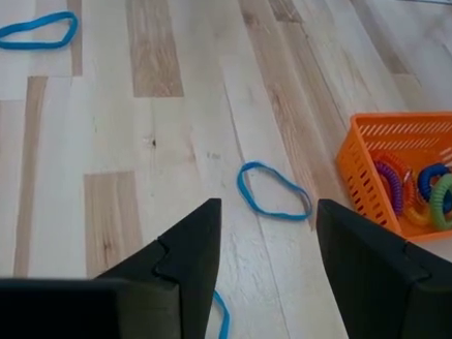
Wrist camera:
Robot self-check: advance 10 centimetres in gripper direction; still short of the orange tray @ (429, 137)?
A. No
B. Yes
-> B.
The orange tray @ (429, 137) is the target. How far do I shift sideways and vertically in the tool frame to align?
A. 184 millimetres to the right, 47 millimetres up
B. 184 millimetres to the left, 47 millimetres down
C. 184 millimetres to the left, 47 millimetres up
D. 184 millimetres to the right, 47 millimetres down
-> D.
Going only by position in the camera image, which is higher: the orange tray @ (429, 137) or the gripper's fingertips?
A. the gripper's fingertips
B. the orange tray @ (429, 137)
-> B.
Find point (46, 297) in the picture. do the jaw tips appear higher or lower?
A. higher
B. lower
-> A.
